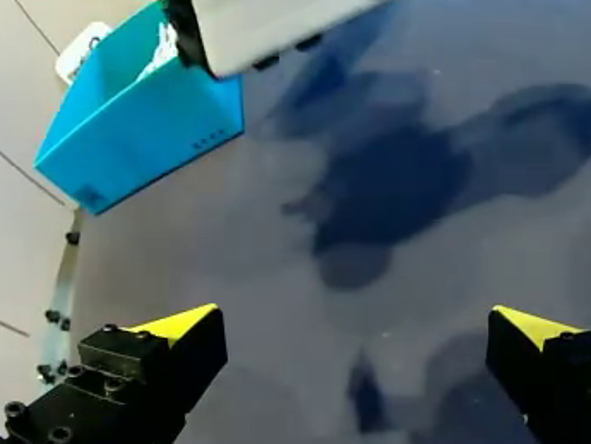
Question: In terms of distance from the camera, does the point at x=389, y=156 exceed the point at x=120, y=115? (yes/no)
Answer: No

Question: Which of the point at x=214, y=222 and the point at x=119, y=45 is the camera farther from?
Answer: Checking the point at x=214, y=222 against the point at x=119, y=45, the farther from the camera turns out to be the point at x=119, y=45.

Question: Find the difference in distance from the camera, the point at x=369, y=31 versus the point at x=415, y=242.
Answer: From the viewpoint, the point at x=369, y=31 is farther than the point at x=415, y=242 by approximately 16 cm.

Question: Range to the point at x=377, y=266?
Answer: The point at x=377, y=266 appears at a camera distance of 29 cm.

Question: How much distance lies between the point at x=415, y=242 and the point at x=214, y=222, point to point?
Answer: As the crow flies, the point at x=415, y=242 to the point at x=214, y=222 is 22 cm.

